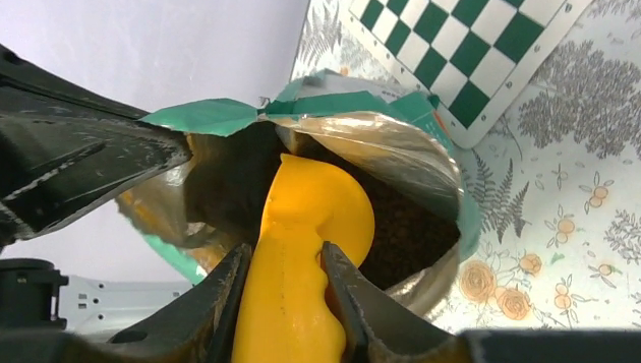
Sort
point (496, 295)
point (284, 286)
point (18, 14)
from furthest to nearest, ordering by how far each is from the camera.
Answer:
1. point (18, 14)
2. point (496, 295)
3. point (284, 286)

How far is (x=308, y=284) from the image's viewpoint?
10.7 centimetres

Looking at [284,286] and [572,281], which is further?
[572,281]

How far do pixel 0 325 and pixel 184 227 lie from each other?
0.344m

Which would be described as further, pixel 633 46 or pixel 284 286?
pixel 633 46

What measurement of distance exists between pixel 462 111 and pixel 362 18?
234mm

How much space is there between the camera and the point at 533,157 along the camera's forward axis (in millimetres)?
400

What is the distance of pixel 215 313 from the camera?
0.274 ft

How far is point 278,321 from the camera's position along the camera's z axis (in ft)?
0.292

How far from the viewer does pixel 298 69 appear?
75.4cm

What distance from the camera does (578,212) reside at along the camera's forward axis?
0.365 meters

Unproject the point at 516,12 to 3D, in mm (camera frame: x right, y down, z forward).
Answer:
(182, -157, 427)

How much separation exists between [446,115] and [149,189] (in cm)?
35.8

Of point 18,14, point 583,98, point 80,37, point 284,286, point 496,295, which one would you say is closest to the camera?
point 284,286

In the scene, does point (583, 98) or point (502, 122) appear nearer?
point (583, 98)

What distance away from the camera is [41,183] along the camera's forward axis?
185 mm

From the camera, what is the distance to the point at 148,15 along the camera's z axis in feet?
2.315

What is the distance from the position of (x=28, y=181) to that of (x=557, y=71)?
40.0 centimetres

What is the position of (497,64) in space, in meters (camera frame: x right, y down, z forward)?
(0.169, -0.112, 0.438)

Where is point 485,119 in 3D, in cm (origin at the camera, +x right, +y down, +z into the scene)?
(16.0, -6.0, 44.3)

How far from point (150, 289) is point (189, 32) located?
0.449 metres

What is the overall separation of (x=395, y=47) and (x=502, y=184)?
23.3 centimetres

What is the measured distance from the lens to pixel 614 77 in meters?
0.355
